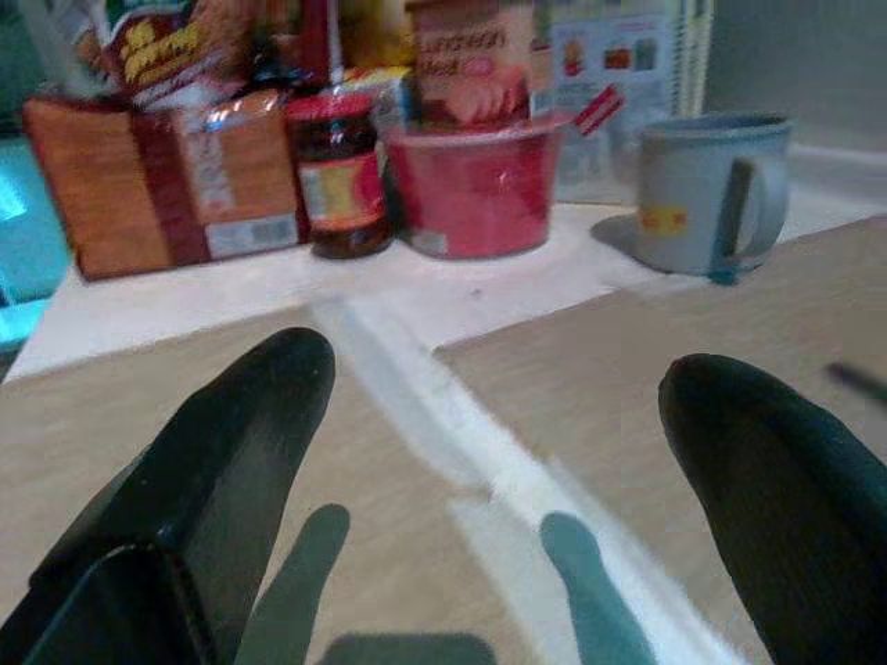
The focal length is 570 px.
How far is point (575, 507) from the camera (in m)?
0.18
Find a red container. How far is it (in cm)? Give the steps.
Position in the image: (476, 187)
Edge pixels: (404, 197), (551, 184)
Span in the image = √((551 − 404)² + (197 − 184)²) = 148 px
True span ≈ 9.8 cm
Distance = focal length × true span / span in the image = 570 × 9.8 / 148 = 37.7 cm
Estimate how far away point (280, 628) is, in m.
0.15
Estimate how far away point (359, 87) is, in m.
0.40
